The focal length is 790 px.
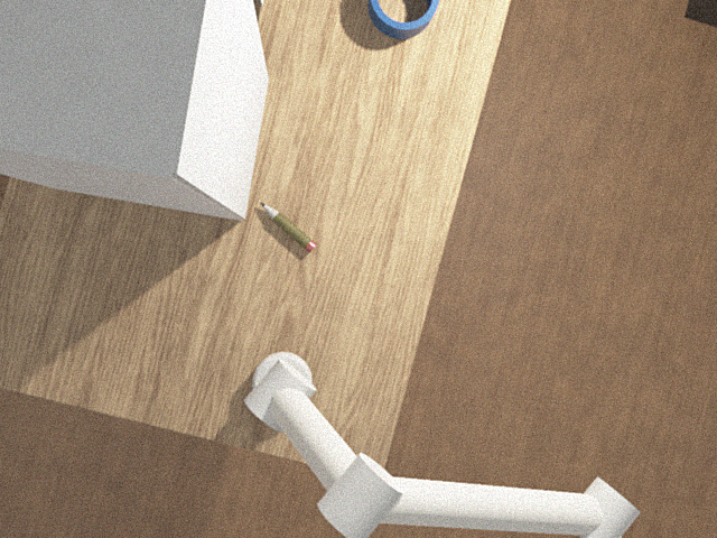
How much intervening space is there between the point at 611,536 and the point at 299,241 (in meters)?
0.545

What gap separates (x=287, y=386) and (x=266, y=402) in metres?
0.033

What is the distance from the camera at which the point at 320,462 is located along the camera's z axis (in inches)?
33.37

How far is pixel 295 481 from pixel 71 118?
1.659 metres

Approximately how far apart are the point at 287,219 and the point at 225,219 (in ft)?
0.285

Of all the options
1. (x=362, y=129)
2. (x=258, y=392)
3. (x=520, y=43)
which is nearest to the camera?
(x=258, y=392)

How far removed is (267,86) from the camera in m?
1.105

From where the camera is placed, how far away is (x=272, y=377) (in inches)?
38.41

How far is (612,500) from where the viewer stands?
922 millimetres

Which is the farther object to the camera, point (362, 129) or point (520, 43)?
point (520, 43)

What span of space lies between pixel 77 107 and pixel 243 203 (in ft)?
1.752

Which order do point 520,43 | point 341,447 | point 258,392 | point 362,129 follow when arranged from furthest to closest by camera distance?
1. point 520,43
2. point 362,129
3. point 258,392
4. point 341,447

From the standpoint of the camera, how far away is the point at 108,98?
1.680 feet

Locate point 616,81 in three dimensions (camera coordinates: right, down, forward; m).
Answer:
(0.684, -0.497, 2.084)

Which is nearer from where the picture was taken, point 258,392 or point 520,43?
point 258,392

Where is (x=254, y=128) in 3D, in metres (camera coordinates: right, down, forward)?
(-0.134, -0.182, 1.022)

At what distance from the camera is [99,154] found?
512mm

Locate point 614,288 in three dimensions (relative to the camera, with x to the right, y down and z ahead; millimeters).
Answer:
(680, 52, 2091)

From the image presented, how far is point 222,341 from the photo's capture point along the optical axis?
43.61 inches

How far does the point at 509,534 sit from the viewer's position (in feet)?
6.826

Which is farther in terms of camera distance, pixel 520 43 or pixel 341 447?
pixel 520 43

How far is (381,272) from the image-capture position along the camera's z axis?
1.122m

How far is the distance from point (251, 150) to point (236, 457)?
47.19 inches
